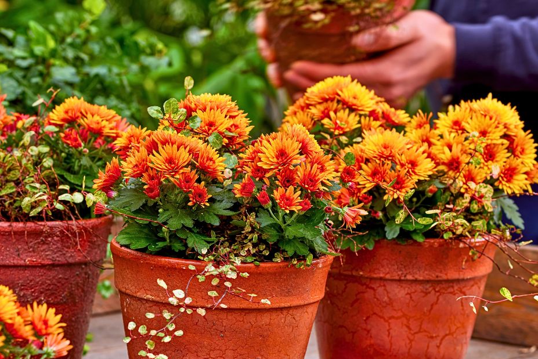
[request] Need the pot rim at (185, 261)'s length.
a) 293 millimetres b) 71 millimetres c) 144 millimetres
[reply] c
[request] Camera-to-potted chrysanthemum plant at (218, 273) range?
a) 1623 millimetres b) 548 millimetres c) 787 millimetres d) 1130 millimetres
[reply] c
